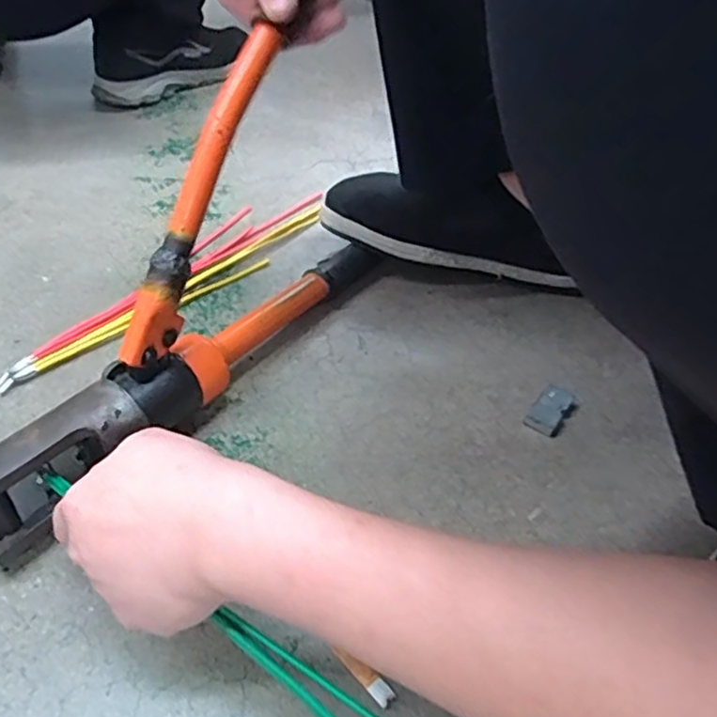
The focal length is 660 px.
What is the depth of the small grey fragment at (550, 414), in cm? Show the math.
Opposite edges: (566, 389), (536, 431)
Actual size ~ 3.9 cm
Apparent size = sqrt((566 - 536)**2 + (431 - 389)**2) = 52 px
Distance from the camera = focal length * actual size / apparent size = 660 * 3.9 / 52 = 49.5 cm
